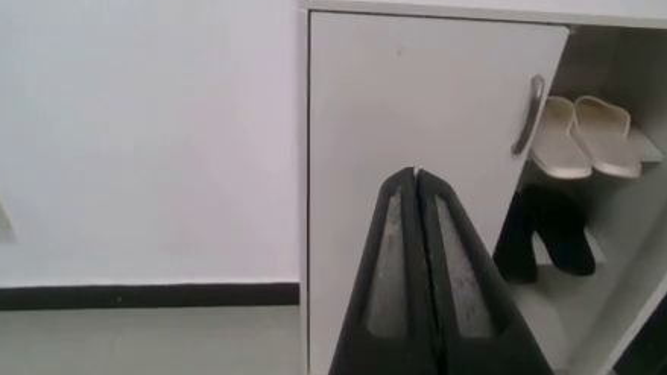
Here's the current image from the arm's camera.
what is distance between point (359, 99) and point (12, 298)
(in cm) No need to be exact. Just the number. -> 103
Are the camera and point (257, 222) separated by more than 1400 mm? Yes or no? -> No.
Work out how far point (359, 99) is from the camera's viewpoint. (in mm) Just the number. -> 545
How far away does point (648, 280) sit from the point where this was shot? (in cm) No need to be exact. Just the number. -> 77
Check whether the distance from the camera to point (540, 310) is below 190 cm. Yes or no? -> Yes.
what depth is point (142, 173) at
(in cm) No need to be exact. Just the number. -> 98
